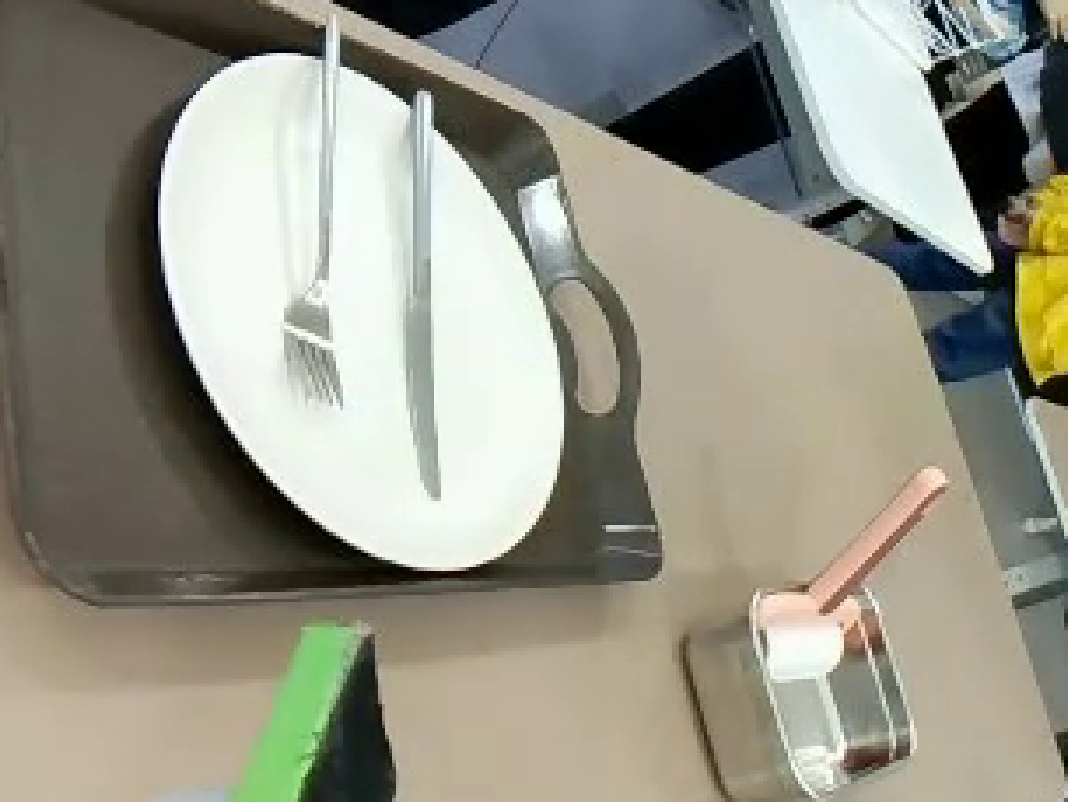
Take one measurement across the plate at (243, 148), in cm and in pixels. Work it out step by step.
Real size ≈ 25.1 cm
Opposite edges: (235, 65), (484, 563)
Size in the image = sqrt((484 - 235)^2 + (563 - 65)^2) = 557 px
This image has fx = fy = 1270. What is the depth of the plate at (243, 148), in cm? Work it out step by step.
Distance = focal length * real size / size in the image = 1270 * 25.1 / 557 = 57.2 cm
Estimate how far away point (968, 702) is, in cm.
104.9
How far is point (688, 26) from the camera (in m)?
3.384
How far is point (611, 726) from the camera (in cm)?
62.2
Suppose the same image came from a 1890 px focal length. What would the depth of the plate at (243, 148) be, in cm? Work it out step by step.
Distance = focal length * real size / size in the image = 1890 * 25.1 / 557 = 85.2 cm
